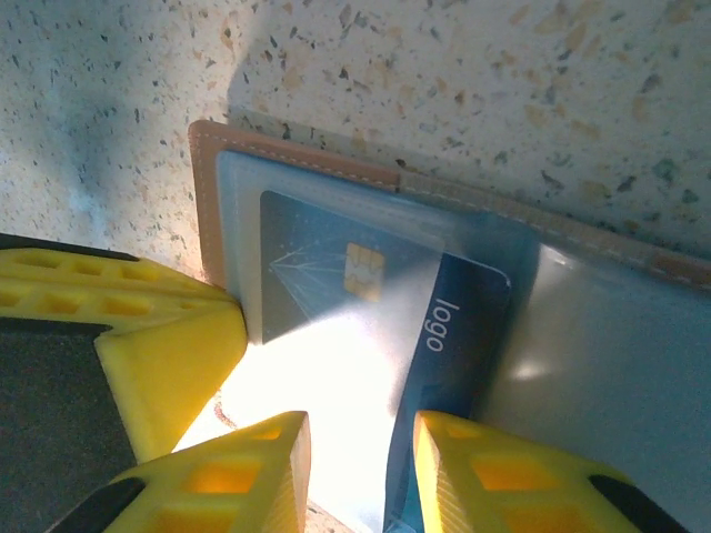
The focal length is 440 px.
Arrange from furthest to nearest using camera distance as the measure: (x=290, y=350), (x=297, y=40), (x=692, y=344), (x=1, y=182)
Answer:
(x=1, y=182) → (x=290, y=350) → (x=297, y=40) → (x=692, y=344)

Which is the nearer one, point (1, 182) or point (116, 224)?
point (116, 224)

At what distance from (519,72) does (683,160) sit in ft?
0.087

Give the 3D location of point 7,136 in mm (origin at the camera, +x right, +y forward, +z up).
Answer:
(-151, 186, 58)

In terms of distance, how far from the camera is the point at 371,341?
9.6 centimetres

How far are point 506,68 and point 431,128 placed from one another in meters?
0.016

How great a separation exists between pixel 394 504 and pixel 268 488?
0.200ft

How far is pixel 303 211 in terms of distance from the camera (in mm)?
93

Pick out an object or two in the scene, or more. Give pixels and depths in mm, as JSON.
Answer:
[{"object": "dark blue credit card", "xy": [322, 267], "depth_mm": 95}]

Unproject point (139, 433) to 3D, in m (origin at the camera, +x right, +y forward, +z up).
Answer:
(-0.046, 0.091, -0.035)

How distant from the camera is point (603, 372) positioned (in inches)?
2.81

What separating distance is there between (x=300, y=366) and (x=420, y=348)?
4.0 centimetres

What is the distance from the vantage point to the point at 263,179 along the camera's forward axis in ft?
0.316

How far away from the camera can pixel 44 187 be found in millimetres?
183

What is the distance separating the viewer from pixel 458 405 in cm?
9.0

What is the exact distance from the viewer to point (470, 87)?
0.236 feet

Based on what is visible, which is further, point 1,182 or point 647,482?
point 1,182

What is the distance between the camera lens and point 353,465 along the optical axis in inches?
4.56
